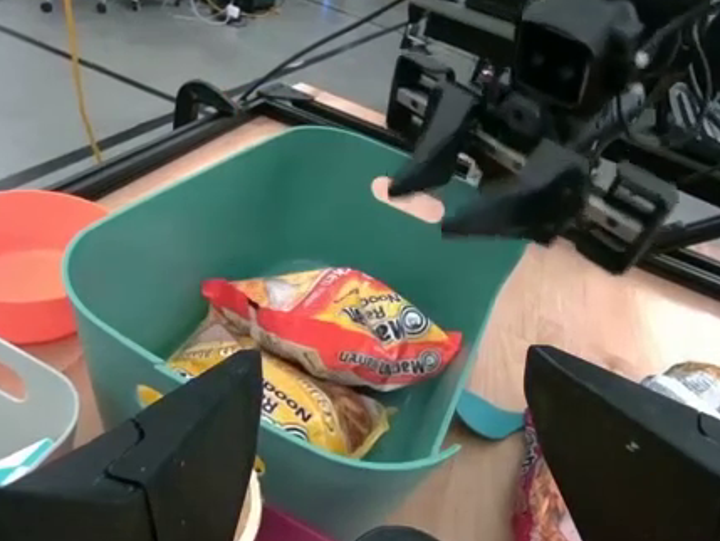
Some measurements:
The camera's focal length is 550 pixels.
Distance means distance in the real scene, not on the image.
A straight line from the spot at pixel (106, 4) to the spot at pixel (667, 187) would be 165.3 in long.
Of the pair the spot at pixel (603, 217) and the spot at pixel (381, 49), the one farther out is the spot at pixel (381, 49).
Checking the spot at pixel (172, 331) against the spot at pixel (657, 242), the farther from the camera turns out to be the spot at pixel (657, 242).
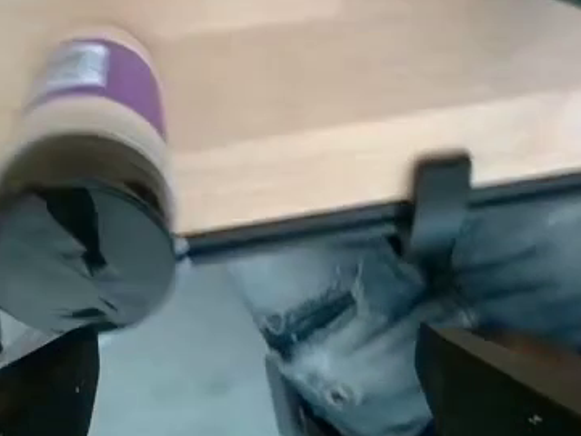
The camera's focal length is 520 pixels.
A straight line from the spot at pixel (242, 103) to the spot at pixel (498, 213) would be 6.1 in long.
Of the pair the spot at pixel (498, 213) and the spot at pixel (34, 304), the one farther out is the spot at pixel (498, 213).
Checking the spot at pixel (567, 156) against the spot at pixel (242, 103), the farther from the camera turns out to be the spot at pixel (567, 156).
